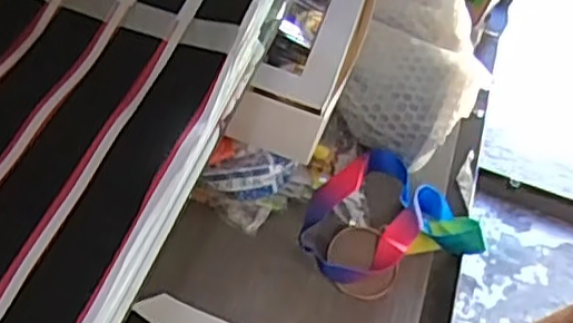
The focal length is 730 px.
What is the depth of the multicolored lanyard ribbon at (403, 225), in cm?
67.7
